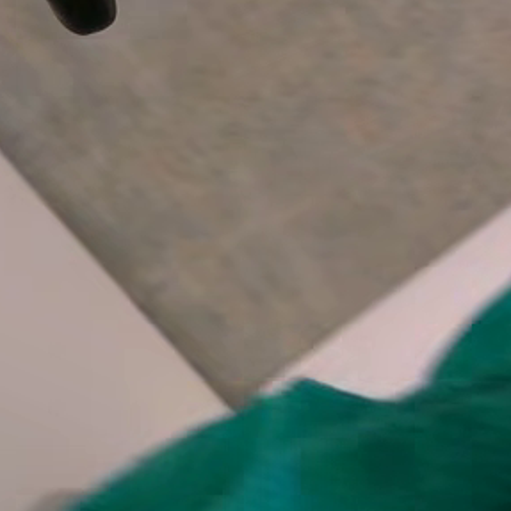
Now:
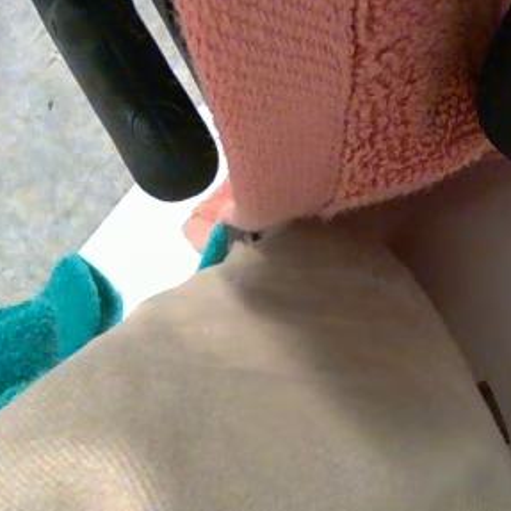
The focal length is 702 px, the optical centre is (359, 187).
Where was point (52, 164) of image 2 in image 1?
[463, 155]
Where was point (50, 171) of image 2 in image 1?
[460, 162]
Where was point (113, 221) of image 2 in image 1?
[506, 225]
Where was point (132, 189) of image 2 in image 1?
out of view
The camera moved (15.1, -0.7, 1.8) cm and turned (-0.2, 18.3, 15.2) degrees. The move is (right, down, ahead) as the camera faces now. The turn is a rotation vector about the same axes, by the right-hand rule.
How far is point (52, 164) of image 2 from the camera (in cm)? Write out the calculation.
In image 1: (463, 155)
Lens distortion: small
Without the rotation = (463, 155) rotated by (0.2, -18.3, -15.2) degrees = (227, 156)
Disparity in x = 227 - 52 = 175 px
Pixels from centre = 227 - 359 = -132 px
Depth = (focal length * move right - pixels from centre * move ahead) / disparity = (702 * 15.1 - (-132) * 1.8) / 175 = (10600.2 - (-237.6)) / 175 = 10837.8 / 175 = 61.9 cm
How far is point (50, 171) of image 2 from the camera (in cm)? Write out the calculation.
In image 1: (460, 162)
Lens distortion: small
Without the rotation = (460, 162) rotated by (0.2, -18.3, -15.2) degrees = (226, 164)
Disparity in x = 226 - 50 = 176 px
Pixels from centre = 226 - 359 = -133 px
Depth = (focal length * move right - pixels from centre * move ahead) / disparity = (702 * 15.1 - (-133) * 1.8) / 176 = (10600.2 - (-239.4)) / 176 = 10839.6 / 176 = 61.6 cm
